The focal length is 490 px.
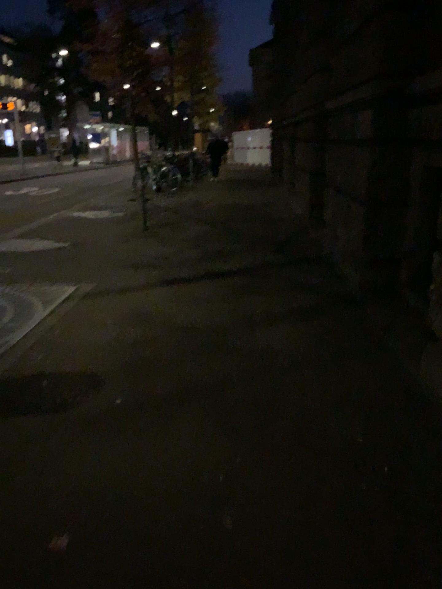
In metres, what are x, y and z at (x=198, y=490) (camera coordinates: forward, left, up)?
(1.97, 0.09, -0.81)

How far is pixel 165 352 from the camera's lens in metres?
3.29

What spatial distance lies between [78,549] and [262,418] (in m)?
1.09

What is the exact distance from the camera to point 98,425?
2416mm

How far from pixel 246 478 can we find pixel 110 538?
0.59 metres

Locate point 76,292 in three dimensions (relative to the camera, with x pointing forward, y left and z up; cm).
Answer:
(475, 139, -4)

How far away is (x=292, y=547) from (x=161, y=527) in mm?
467

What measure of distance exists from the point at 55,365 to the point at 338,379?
5.75 ft

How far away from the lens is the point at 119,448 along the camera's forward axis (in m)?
2.23

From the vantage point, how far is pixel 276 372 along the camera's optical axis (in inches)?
117

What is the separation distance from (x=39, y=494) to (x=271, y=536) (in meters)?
0.92

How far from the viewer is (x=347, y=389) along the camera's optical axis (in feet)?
9.08

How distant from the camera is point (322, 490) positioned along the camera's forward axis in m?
1.96

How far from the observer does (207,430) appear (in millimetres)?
2383

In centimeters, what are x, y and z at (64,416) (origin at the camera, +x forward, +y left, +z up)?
(251, 79, -65)

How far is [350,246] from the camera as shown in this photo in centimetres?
451

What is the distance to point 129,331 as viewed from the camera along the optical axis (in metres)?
3.67
